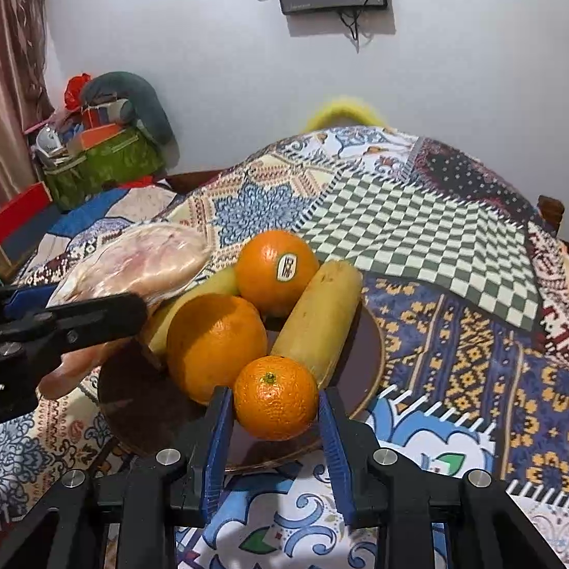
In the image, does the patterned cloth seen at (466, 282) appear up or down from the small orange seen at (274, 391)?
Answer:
up
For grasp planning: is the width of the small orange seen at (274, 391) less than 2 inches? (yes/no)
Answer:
yes
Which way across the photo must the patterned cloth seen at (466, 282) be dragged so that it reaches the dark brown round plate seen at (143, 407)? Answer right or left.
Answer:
left
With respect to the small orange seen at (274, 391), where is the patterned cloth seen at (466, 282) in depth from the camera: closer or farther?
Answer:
farther
